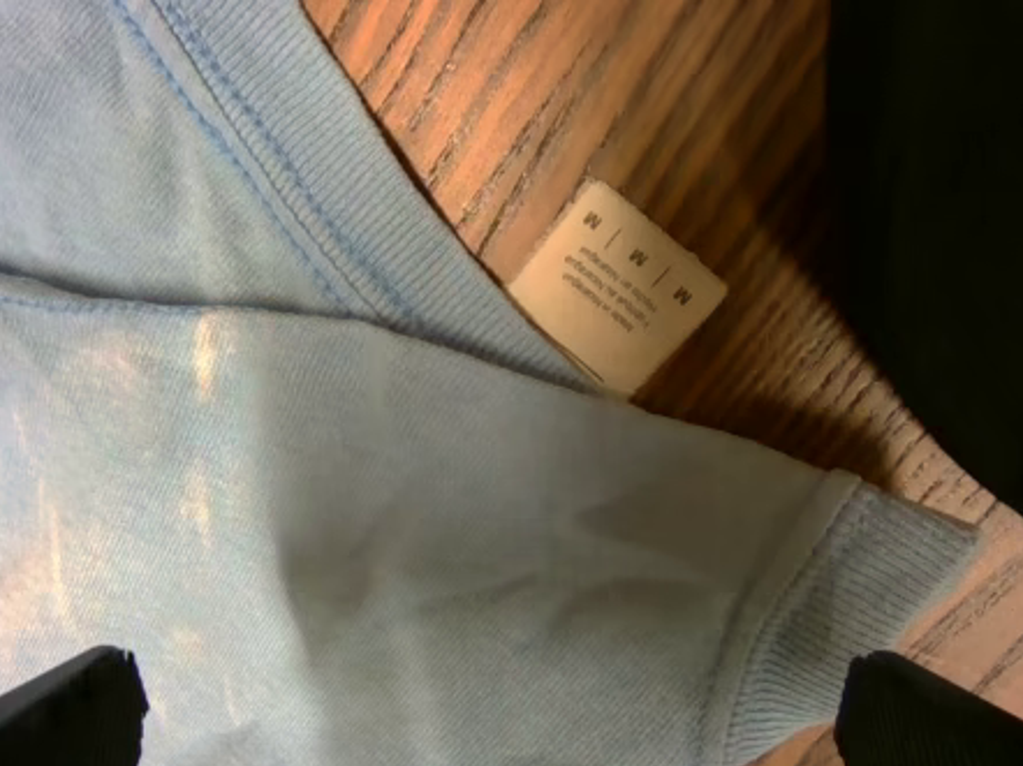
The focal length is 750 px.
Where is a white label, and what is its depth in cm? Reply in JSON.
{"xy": [614, 288], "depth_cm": 11.4}
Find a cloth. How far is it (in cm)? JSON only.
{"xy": [177, 420], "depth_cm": 13.3}
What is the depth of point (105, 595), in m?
0.148
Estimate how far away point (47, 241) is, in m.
0.127
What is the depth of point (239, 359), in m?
0.127
